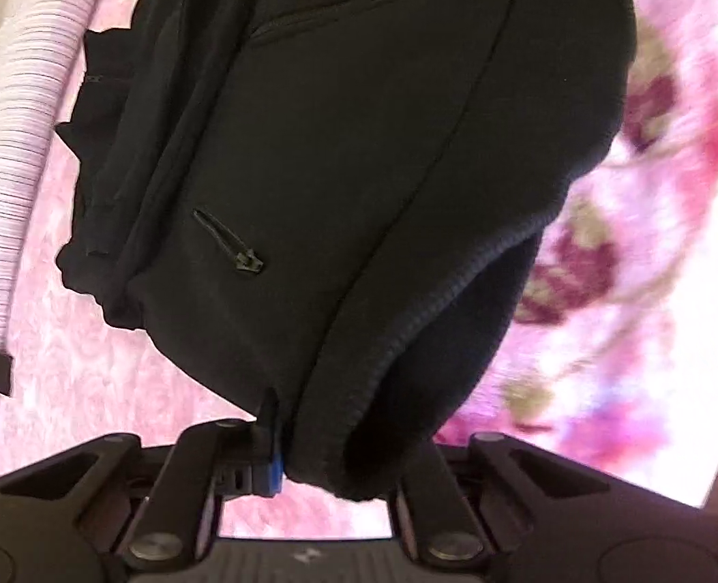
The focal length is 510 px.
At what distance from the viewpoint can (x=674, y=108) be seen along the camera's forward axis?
6.54 inches

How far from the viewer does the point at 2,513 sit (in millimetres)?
58

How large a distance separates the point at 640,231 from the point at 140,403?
1.293 feet

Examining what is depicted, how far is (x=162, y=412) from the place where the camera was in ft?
1.250

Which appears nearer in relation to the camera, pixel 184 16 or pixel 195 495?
pixel 195 495

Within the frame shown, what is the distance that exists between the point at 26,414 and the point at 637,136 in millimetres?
773

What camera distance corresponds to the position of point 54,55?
0.676 metres

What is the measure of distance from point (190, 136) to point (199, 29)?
10.6 centimetres

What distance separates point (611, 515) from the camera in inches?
2.59

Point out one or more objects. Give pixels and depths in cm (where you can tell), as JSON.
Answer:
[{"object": "pink flowered blanket", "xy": [659, 226], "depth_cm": 17.0}, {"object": "black zip-pocket jacket", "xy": [372, 116]}]

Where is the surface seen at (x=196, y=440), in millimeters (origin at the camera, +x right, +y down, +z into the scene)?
(-32, 30, 94)

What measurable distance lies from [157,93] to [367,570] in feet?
1.354

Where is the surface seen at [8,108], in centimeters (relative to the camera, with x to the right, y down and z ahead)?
(-58.3, -31.0, 66.3)

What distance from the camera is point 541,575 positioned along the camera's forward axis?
0.055m

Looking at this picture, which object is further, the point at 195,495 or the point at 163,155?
the point at 163,155

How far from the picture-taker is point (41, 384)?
1.890ft

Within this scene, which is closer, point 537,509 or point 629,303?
point 537,509

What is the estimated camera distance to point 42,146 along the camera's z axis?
0.695 m
